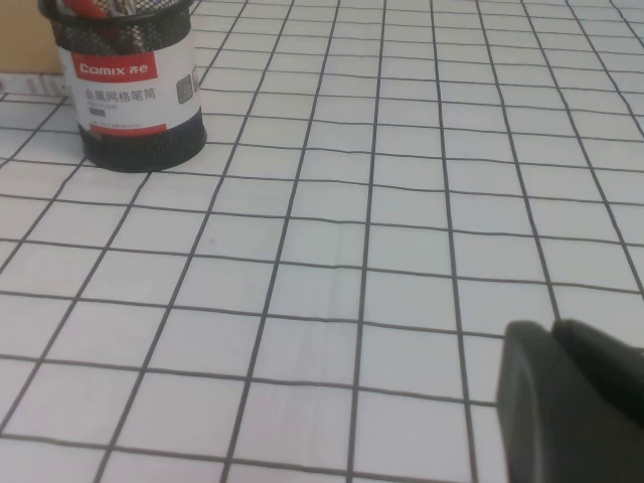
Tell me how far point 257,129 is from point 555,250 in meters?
0.219

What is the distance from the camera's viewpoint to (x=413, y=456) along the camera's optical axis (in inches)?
9.56

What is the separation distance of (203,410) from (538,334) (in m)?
0.183

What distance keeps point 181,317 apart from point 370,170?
0.166 meters

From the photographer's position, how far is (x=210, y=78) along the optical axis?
0.500 metres

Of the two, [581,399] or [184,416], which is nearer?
[581,399]

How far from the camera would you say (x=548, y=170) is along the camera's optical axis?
39.9 centimetres

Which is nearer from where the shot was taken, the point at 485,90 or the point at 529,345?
the point at 529,345

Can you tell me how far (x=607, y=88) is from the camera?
0.489m

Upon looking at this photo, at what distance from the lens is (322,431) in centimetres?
25.1

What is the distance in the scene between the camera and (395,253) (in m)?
0.336

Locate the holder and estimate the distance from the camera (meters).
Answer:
(132, 91), 0.358 meters

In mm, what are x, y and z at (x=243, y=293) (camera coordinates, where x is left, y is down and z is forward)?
(36, 23, 311)

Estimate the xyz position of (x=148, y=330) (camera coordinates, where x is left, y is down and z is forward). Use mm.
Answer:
(79, 39, 292)

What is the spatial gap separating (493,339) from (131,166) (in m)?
0.245

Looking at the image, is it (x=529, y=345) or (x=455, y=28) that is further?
(x=455, y=28)

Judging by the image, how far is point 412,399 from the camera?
0.263 metres

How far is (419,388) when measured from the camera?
267mm
